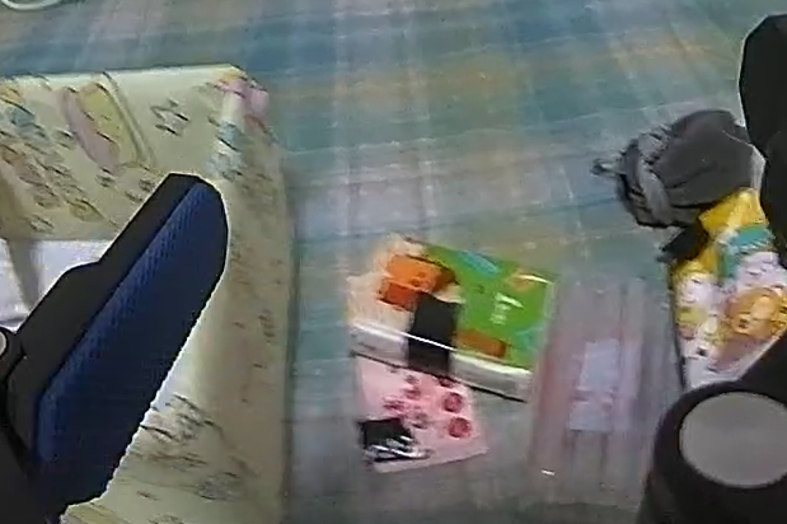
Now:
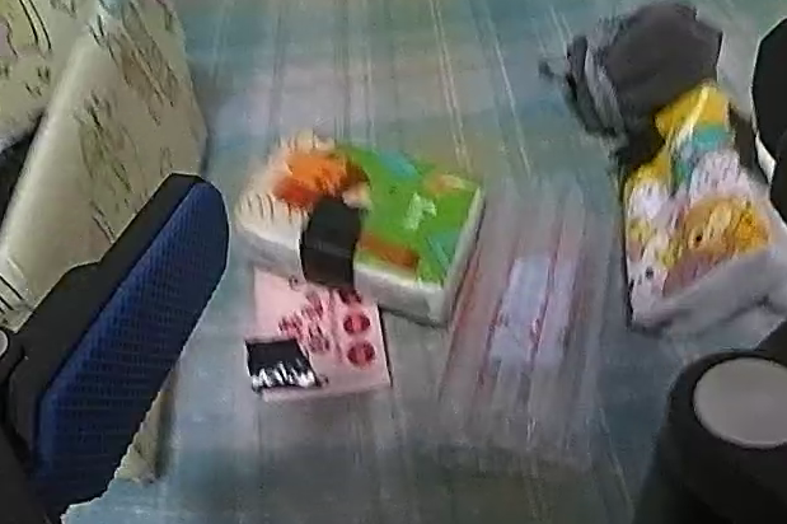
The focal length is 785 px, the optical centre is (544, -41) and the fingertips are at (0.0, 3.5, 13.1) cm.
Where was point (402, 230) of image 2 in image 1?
[492, 324]
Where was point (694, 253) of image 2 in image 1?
[740, 336]
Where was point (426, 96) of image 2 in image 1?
[492, 193]
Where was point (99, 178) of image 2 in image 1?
[238, 298]
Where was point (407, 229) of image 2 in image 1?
[496, 322]
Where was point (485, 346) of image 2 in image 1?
[565, 418]
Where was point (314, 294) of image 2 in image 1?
[413, 378]
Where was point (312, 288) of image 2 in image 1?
[410, 373]
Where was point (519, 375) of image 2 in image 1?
[597, 441]
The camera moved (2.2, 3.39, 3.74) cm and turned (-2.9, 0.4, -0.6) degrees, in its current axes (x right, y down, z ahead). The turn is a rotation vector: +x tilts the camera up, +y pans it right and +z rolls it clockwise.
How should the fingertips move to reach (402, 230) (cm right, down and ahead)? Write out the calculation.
Same point in image 1: (492, 324)
Lens distortion: large, but it mostly cancels out here
With the camera's turn undone = (492, 324) rotated by (2.9, -0.4, 0.6) degrees = (484, 276)
Parallax in x = 484 - 402 = 82 px
Pixels from centre = 484 - 544 = -60 px
Depth = (focal length * move right - pixels from centre * move ahead) / parallax = (785 * 2.2 - (-60) * 3.74) / 82 = (1727 - (-224.4)) / 82 = 1951.4 / 82 = 23.8 cm
Right of the camera ≈ -4.6 cm
Down from the camera ≈ 8.7 cm
Offset = (right, down, depth) - fingertips = (-4.6, 8.7, 23.8) - (0.0, 3.5, 13.1) = (-4.6, 5.2, 10.7) cm
Would the fingertips close on that exact spot? no
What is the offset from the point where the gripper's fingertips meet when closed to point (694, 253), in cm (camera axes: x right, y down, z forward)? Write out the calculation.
Same point in image 1: (740, 336)
Lens distortion: too large to triangulate
Estimated depth ≈ 21.9 cm
Right of the camera ≈ 4.5 cm
Down from the camera ≈ 8.8 cm
Offset = (right, down, depth) - fingertips = (4.5, 8.8, 21.9) - (0.0, 3.5, 13.1) = (4.5, 5.3, 8.8) cm
Would the fingertips close on that exact spot? no
